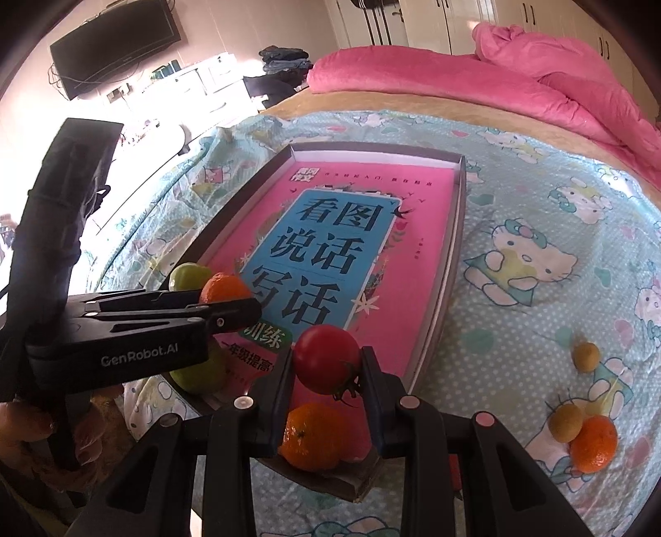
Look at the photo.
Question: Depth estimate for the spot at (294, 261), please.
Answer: approximately 21.4cm

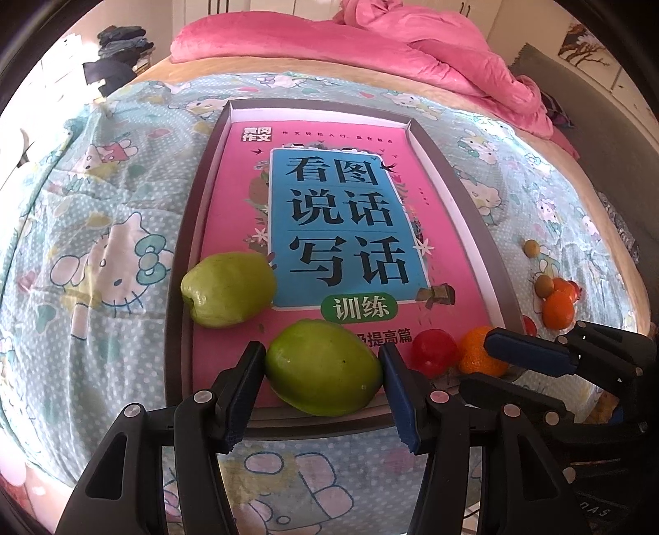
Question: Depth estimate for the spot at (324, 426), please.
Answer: approximately 10.9cm

